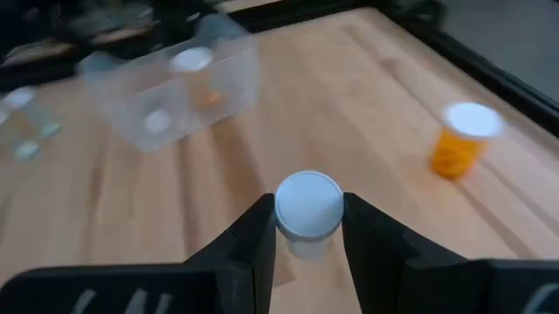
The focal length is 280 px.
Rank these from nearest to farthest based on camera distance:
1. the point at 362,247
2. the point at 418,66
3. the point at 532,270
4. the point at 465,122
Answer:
the point at 532,270, the point at 362,247, the point at 465,122, the point at 418,66

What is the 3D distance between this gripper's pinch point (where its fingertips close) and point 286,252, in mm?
154

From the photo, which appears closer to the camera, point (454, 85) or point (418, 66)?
point (454, 85)

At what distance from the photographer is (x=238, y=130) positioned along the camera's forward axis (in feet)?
1.171

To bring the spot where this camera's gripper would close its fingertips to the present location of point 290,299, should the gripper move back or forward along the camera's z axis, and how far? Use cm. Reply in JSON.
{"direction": "forward", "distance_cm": 11.4}

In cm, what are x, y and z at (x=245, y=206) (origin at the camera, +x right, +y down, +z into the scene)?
(-4.0, 4.9, 28.3)

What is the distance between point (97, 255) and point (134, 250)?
3.6 centimetres

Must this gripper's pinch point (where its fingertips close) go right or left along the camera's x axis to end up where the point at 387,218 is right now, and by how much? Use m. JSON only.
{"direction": "right", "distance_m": 0.019}

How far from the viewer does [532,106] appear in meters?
0.323

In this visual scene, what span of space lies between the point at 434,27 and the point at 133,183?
50.8 cm

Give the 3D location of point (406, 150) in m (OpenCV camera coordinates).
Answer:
(0.133, -0.007, 0.312)

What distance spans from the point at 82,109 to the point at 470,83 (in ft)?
1.817

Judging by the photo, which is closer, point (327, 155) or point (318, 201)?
point (318, 201)

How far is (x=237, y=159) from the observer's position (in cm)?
32.5

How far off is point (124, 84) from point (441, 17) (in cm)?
52.4

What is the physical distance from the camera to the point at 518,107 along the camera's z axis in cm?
33.4

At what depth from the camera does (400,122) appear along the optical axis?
341mm

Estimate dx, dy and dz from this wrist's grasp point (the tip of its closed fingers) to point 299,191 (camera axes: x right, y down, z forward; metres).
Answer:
(-0.006, -0.006, -0.008)

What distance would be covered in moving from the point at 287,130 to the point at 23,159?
34.1cm

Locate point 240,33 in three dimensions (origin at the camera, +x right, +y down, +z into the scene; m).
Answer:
(-0.059, -0.160, 0.365)

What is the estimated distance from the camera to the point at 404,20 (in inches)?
18.79

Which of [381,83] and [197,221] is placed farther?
[381,83]

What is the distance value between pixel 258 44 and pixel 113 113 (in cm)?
29.2

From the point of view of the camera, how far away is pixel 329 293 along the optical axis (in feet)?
0.733

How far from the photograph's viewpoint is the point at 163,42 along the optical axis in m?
0.484

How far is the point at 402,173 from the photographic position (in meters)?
0.292

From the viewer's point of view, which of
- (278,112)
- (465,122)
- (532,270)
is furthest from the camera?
(278,112)
